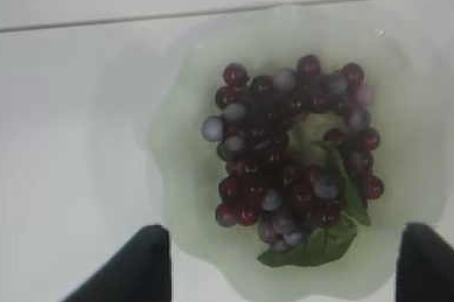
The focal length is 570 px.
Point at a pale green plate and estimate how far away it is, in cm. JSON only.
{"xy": [269, 39], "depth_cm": 45.1}
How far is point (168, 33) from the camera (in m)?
0.498
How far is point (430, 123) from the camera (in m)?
0.432
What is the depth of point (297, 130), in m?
0.430
